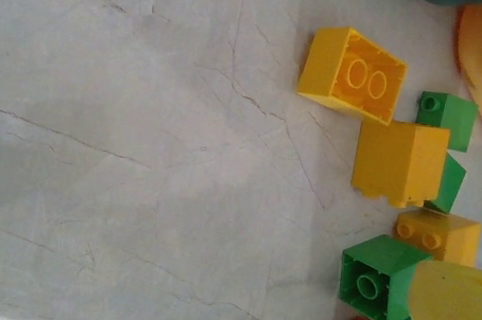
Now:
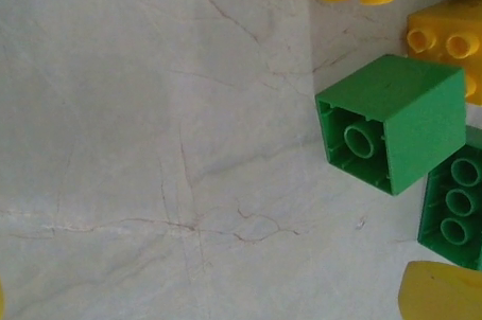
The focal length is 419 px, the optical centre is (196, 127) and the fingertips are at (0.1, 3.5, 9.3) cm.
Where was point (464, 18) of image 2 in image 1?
[433, 225]
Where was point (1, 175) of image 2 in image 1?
[184, 253]
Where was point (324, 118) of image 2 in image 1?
[345, 266]
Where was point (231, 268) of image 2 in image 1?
out of view
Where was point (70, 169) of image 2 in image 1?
[215, 260]
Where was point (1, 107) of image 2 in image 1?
[201, 213]
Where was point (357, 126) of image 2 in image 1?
[368, 276]
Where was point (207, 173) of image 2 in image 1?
[277, 285]
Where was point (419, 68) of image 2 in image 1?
[405, 247]
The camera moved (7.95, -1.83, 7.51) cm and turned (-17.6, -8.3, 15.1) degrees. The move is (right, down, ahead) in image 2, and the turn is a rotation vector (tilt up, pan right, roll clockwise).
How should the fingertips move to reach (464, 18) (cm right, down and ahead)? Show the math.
Same point in image 1: (433, 225)
Lens distortion: small
With the camera's turn undone = (433, 225) rotated by (17.6, 8.3, -15.1) degrees = (522, 19)
Parallax in x = 522 − 464 = 58 px
Pixels from centre = 522 − 196 = 326 px
Depth = (focal length × move right − pixels from centre × move ahead) ÷ parallax = (419 × 7.95 − 326 × 7.51) ÷ 58 = (3331.05 − 2448.26) ÷ 58 = 882.79 ÷ 58 = 15.2 cm
Right of the camera ≈ 9.9 cm
Down from the camera ≈ -4.0 cm
From the fingertips = (right, down, depth) − fingertips = (9.9, -4.0, 15.2) − (0.1, 3.5, 9.3) = (9.8, -7.5, 5.9) cm
Is that point where the fingertips would close? no
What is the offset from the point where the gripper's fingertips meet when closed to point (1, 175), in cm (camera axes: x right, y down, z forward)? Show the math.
Same point in image 1: (184, 253)
Lens distortion: small
With the camera's turn undone = (184, 253) rotated by (17.6, 8.3, -15.1) degrees = (260, 113)
Parallax in x = 260 − 1 = 259 px
Pixels from centre = 260 − 196 = 64 px
Depth = (focal length × move right − pixels from centre × move ahead) ÷ parallax = (419 × 7.95 − 64 × 7.51) ÷ 259 = (3331.05 − 480.64) ÷ 259 = 2850.41 ÷ 259 = 11.0 cm
Right of the camera = (x − centre x) × depth ÷ focal length = (1 − 196) × 11.0 ÷ 419 = -5.1 cm
Down from the camera = (y − centre y) × depth ÷ focal length = (175 − 127) × 11.0 ÷ 419 = 1.3 cm
From the fingertips = (right, down, depth) − fingertips = (-5.1, 1.3, 11.0) − (0.1, 3.5, 9.3) = (-5.2, -2.2, 1.7) cm
Is that point where the fingertips would close? no
